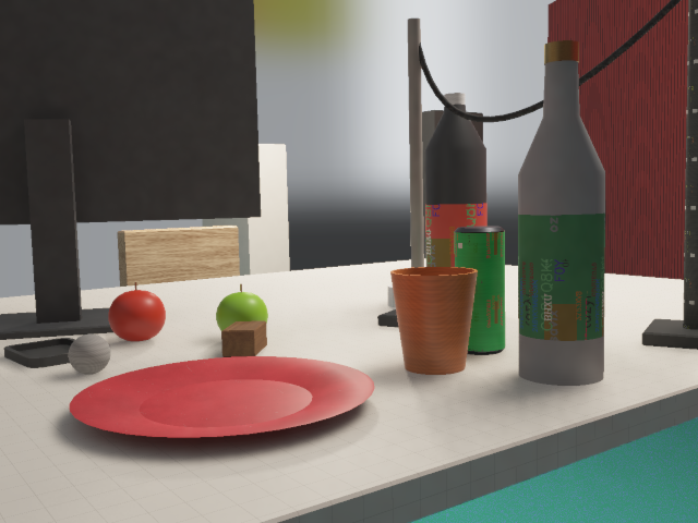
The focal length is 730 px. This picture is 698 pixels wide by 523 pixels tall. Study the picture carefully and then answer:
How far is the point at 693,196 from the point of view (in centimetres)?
79.6

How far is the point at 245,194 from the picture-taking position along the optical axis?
1.062 m

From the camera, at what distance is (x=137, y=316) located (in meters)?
0.862

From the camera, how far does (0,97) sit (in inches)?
38.28

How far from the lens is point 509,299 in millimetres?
1170

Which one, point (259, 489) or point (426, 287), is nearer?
point (259, 489)

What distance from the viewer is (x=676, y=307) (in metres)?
1.047

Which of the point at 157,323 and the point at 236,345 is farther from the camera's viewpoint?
the point at 157,323

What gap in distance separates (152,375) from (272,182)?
226.7cm

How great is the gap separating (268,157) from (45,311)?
1.958 meters

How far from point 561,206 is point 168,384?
0.379m

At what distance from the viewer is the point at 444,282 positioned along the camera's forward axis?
674 mm

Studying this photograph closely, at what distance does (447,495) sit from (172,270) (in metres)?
1.755

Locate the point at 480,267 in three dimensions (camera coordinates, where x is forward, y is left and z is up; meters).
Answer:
(0.761, -0.136, -0.006)

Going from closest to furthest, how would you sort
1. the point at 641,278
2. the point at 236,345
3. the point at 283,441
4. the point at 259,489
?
1. the point at 259,489
2. the point at 283,441
3. the point at 236,345
4. the point at 641,278

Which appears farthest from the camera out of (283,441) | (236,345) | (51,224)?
(51,224)

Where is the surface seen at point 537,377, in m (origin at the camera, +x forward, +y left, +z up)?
(0.656, -0.168, -0.104)

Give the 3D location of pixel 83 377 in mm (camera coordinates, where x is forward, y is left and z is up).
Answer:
(717, 259, -113)

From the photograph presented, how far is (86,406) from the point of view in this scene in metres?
0.568

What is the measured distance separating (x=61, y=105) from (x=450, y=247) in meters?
0.565

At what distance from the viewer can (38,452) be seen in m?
0.505

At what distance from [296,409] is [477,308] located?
26.4 cm

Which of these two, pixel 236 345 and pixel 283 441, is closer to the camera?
pixel 283 441
